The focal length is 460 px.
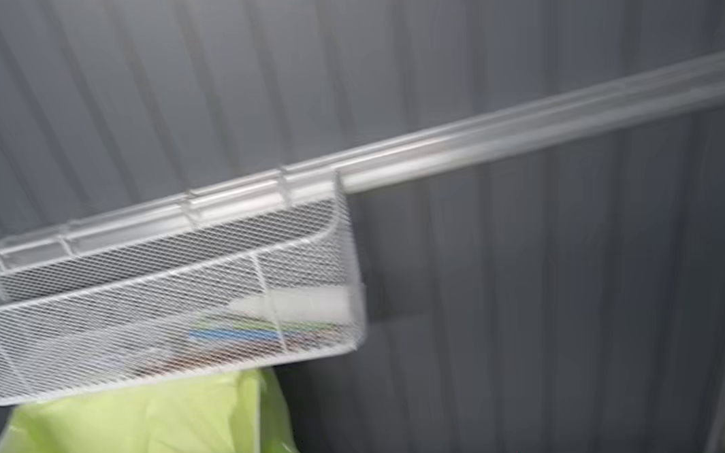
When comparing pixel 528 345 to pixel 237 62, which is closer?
pixel 237 62

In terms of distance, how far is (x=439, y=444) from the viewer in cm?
62.9

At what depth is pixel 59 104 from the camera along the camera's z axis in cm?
39.3

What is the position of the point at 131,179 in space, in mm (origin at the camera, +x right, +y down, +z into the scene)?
(-233, -44, 431)

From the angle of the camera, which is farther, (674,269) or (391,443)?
(391,443)

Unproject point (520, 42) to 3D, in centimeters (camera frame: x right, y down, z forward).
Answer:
(11.9, -13.4, 40.9)

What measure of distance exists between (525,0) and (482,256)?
216 mm

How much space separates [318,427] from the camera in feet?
1.981

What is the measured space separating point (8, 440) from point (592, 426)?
67.9 centimetres

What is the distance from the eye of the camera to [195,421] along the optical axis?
485 mm

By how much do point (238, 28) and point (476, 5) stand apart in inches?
7.38

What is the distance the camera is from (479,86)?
42.2 centimetres

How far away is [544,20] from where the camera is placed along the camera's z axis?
0.403m

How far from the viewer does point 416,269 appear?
0.501 metres

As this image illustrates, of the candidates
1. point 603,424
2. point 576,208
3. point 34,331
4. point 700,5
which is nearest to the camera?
point 34,331

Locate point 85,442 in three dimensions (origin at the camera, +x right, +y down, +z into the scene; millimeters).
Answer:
(-321, 235, 463)

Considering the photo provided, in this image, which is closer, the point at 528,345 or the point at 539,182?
the point at 539,182

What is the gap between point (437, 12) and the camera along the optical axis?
0.392m

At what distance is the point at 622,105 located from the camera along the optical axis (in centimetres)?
42.6

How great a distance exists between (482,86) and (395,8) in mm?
96

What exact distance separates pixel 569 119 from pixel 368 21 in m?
0.183

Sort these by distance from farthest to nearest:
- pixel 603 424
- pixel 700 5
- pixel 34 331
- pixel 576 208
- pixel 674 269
pixel 603 424 > pixel 674 269 > pixel 576 208 > pixel 700 5 > pixel 34 331

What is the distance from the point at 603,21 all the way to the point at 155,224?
0.412 meters
